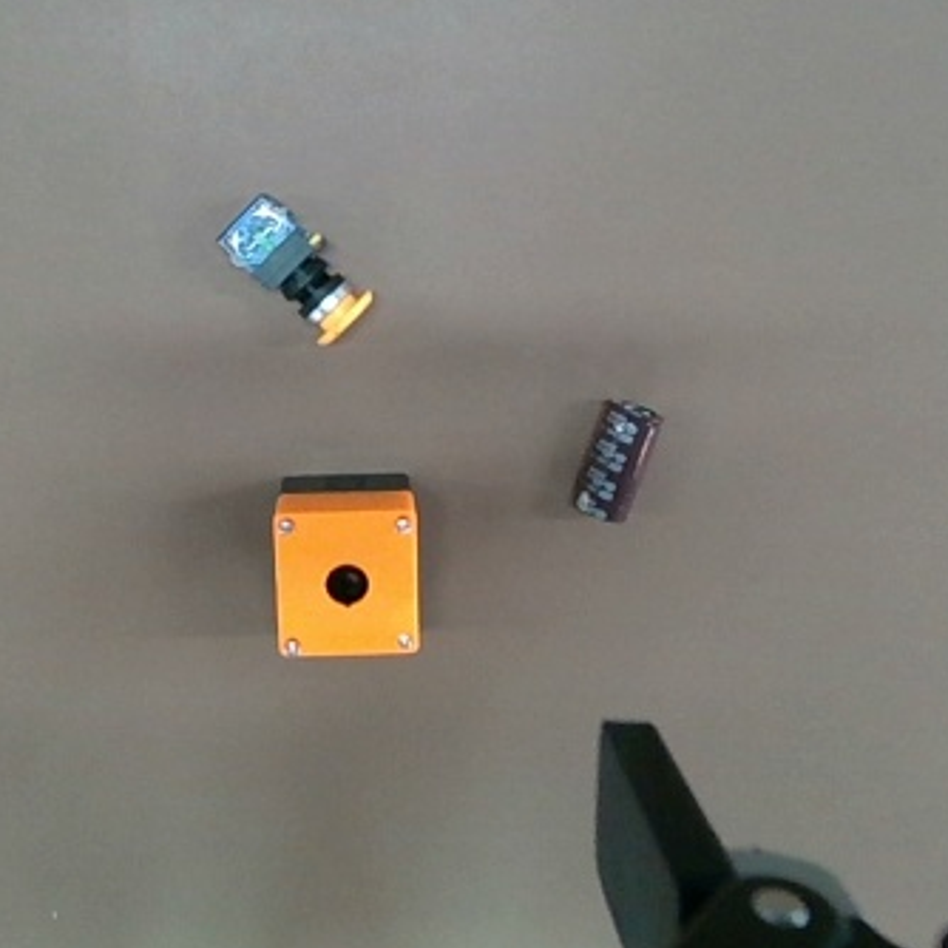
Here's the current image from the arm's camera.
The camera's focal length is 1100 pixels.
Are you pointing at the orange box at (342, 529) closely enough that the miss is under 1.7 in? No.
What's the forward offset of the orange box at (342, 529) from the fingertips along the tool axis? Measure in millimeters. 382 mm along the approach axis.
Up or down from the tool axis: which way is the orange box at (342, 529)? Move the gripper down.
